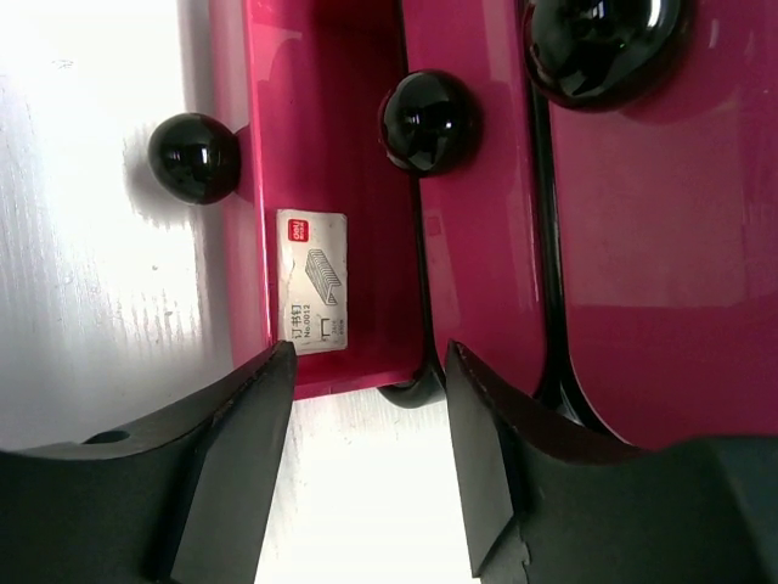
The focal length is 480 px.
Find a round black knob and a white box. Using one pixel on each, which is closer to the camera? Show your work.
Round black knob: pixel (192, 149), depth: about 15.3 cm
White box: pixel (311, 237), depth: about 18.4 cm
Depths: 15.3 < 18.4
Closer to the camera: round black knob
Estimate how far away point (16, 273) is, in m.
0.164
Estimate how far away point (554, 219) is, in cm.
12.1
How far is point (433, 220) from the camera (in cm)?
15.8
